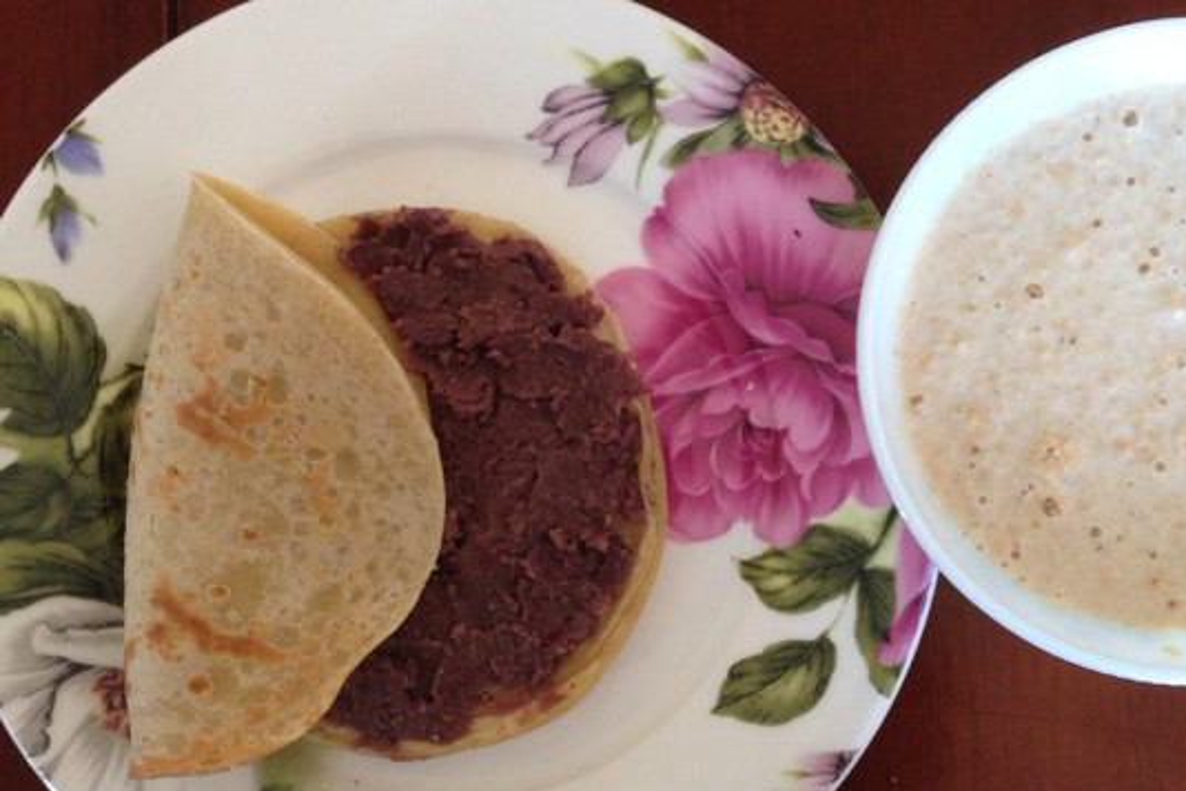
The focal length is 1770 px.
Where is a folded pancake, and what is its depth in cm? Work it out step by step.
Position in the image: (267, 497)
Endpoints: (244, 758), (293, 218)
Span in pixels = sqrt((293 - 244)**2 + (758 - 218)**2) = 542 px
Actual span ~ 12.3 cm
Depth = focal length * actual span / span in pixels = 1770 * 12.3 / 542 = 40.2 cm
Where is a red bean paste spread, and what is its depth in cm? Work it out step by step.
Position in the image: (497, 475)
Endpoints: (493, 710), (506, 240)
Span in pixels = sqrt((506 - 493)**2 + (710 - 240)**2) = 470 px
Actual span ~ 11.0 cm
Depth = focal length * actual span / span in pixels = 1770 * 11.0 / 470 = 41.4 cm
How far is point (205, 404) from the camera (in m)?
0.397
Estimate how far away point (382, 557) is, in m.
0.402
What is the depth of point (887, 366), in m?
0.374
